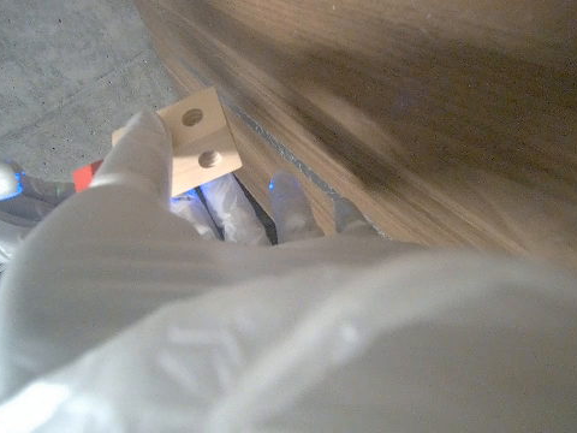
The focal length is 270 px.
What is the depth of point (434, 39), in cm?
11.0
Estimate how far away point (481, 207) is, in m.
0.133
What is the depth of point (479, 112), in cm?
11.1
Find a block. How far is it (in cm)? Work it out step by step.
Position in the image: (196, 137)
Edges: (180, 101), (207, 180)
Size in the image = √((207 - 180)² + (180 - 101)²) = 83 px
Actual size ≈ 3.9 cm
Distance = focal length × actual size / size in the image = 270 × 3.9 / 83 = 12.7 cm
